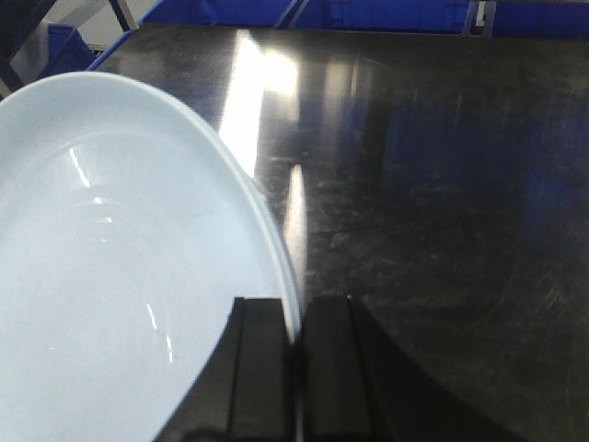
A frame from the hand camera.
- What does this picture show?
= A shiny white dish fills the left side of the view in front of a dark, reflective surface, with dark gripper fingers at the bottom and blue parts along the top edge.
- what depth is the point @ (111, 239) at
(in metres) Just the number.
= 0.175
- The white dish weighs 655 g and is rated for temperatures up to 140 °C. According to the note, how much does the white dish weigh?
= 655 g
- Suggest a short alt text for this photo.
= White dish above a dark, shiny surface
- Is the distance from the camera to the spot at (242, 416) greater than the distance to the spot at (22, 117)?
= no
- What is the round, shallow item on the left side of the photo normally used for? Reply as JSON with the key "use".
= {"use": "holding or serving food"}
